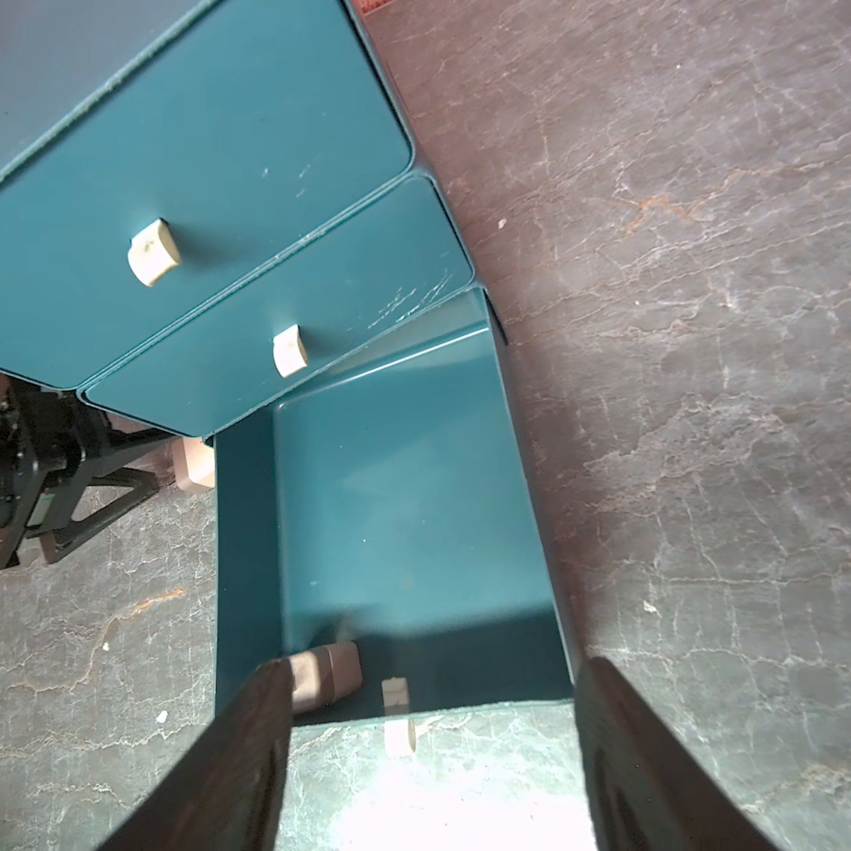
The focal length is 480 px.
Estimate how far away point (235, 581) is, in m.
0.286
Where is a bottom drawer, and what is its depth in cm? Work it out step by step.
Position in the image: (380, 544)
Edge pixels: (219, 522), (529, 493)
Span in pixels = √((529 − 219)² + (522 − 493)²) = 311 px
Real span ≈ 19.0 cm
Depth = focal length × real span ÷ span in pixels = 480 × 19.0 ÷ 311 = 29.3 cm
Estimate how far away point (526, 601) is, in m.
0.260
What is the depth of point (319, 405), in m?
0.350
